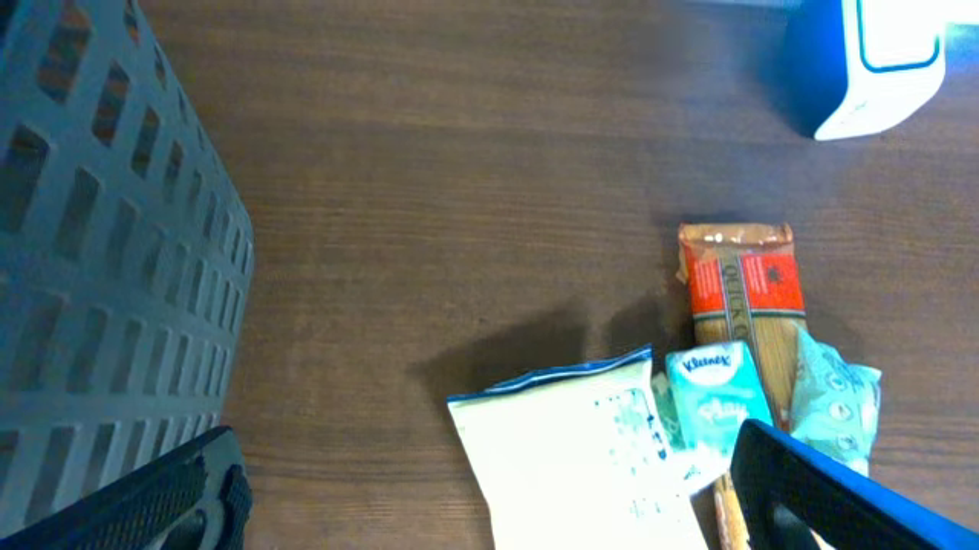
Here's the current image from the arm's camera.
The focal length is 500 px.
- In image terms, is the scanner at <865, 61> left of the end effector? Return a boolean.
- false
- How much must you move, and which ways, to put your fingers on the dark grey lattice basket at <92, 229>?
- left: 0.132 m, then up: 0.014 m, then forward: 0.082 m
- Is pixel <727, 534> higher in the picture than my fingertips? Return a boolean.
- false
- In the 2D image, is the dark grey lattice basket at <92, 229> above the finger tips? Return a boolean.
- true
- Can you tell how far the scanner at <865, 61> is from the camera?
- 0.376 m
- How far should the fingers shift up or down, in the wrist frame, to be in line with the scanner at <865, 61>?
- up: 0.054 m
